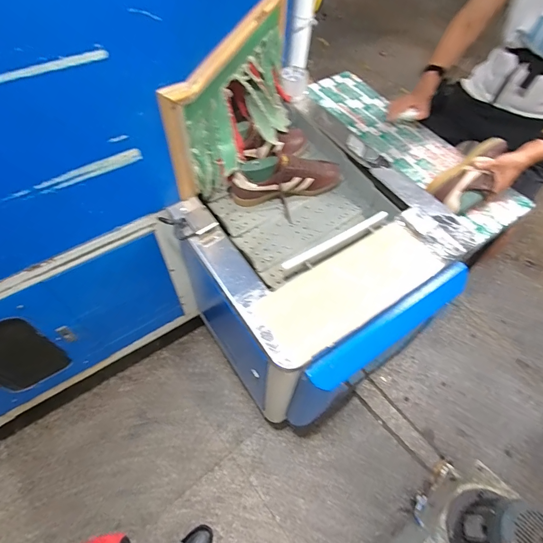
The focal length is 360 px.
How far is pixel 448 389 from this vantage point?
1.475 meters

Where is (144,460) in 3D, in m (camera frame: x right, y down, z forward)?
(-0.454, 0.676, 1.283)

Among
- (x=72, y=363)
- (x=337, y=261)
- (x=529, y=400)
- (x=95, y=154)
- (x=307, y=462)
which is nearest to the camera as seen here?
(x=95, y=154)

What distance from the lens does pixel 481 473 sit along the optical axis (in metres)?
1.086

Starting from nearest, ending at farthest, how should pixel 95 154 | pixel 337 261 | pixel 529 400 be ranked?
pixel 95 154, pixel 337 261, pixel 529 400

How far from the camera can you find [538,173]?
1.190m

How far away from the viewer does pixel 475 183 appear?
38.54 inches

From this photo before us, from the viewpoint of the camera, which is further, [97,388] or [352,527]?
[97,388]

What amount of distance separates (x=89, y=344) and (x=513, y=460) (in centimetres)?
158.6

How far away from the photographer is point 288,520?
1207 millimetres

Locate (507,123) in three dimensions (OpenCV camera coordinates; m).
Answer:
(0.851, -0.535, 1.289)

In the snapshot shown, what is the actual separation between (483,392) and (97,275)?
150.9 cm

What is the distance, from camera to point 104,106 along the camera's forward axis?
62.8 cm

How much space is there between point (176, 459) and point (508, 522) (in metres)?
1.006

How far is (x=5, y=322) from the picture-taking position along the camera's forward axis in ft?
2.786

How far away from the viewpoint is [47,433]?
129.9cm

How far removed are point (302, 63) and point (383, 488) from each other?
1.513m

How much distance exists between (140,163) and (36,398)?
0.885m

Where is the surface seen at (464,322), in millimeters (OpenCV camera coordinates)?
(908, 239, 1686)

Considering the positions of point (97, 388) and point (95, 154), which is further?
point (97, 388)

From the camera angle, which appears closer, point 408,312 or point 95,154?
point 95,154

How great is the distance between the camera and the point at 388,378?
4.887 ft

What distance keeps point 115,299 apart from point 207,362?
585 mm
